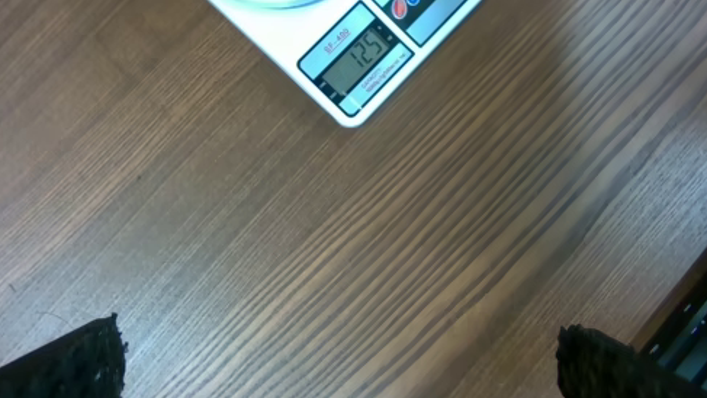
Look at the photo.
<question>Tell me whether the hand should shift up or down, as the wrist camera sees it, to point at the scale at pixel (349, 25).</question>
<answer>up</answer>
<question>How far do the fingertips need to slide left or right to match up with the scale? (Unit: centimetres)</question>
<answer>0.3 left</answer>
<question>What is the depth gap between the gripper fingertips and the scale, along the approach direction only? (Unit: centimetres) Digits only.</question>
<answer>27.6</answer>
